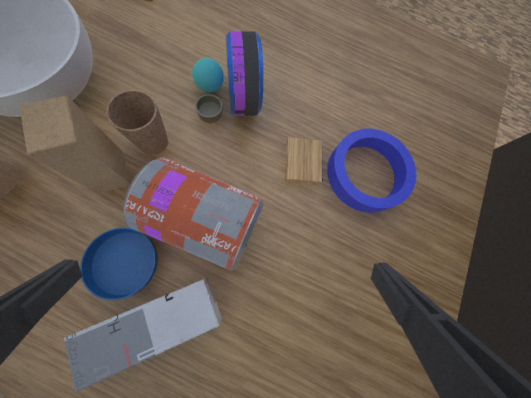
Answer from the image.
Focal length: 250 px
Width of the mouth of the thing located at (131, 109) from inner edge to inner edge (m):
0.042
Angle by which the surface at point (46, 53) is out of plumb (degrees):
55
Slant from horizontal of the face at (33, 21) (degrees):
57
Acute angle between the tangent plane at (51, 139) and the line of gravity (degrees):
90
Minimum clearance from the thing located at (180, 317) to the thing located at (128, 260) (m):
0.012
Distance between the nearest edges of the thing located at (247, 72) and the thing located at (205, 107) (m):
0.009
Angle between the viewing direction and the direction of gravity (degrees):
17
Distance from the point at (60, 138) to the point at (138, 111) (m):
0.097
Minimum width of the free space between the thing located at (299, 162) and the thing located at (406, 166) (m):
0.009
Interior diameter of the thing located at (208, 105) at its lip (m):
0.029
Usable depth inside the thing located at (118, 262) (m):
0.014
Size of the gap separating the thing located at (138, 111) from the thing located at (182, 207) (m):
0.028
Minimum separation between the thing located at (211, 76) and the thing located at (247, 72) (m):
0.005
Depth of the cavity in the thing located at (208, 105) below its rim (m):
0.011
